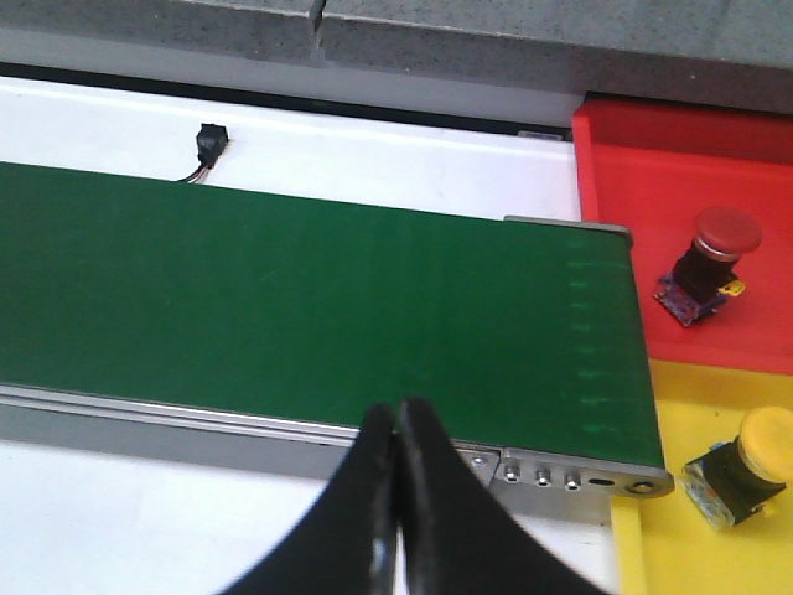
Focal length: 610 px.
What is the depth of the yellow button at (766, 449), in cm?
29.6
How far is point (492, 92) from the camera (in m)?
0.514
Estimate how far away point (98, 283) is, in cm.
33.4
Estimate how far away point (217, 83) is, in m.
0.538
